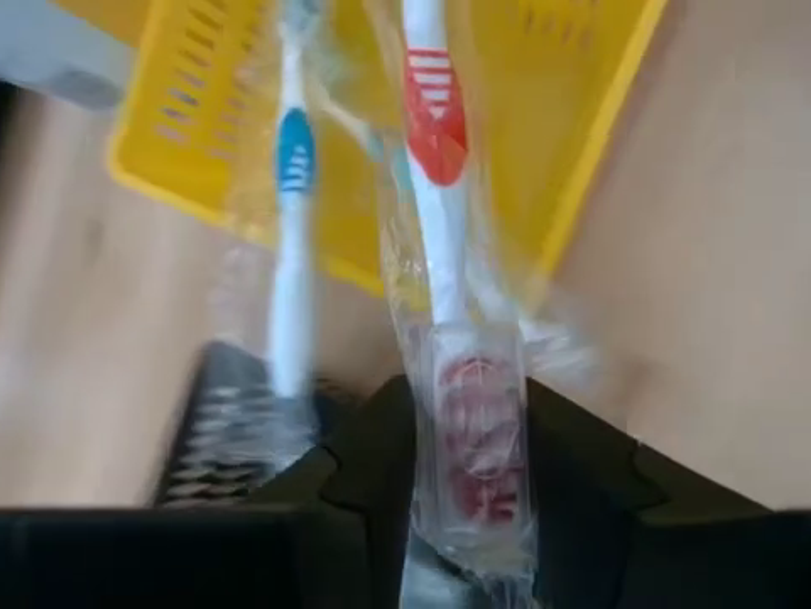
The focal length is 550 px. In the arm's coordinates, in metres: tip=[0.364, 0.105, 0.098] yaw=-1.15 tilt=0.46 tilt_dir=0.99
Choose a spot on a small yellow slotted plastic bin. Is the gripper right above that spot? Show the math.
Small yellow slotted plastic bin: pixel (558, 48)
Going straight down, the gripper lands at: (465, 404)
Gap right in the image ≈ 0.019 m
Gap up in the image ≈ 0.113 m
Image right, in the arm's axes = (cos(yaw), sin(yaw)) = (cos(-1.15), sin(-1.15)) = (0.408, -0.913)
Image up, in the arm's axes = (-sin(yaw), cos(yaw)) = (0.913, 0.408)
Move = gap right · image right + gap up · image up = 0.019 · (0.408, -0.913) + 0.113 · (0.913, 0.408) = (0.111, 0.029) m
Goal = tip + move = (0.364, 0.105) + (0.111, 0.029) = (0.475, 0.134) m
Distance to move = √(0.111² + 0.029²) = 0.115 m
Lined up (within 0.02 m)? 0.115 ≥ 0.02, so no
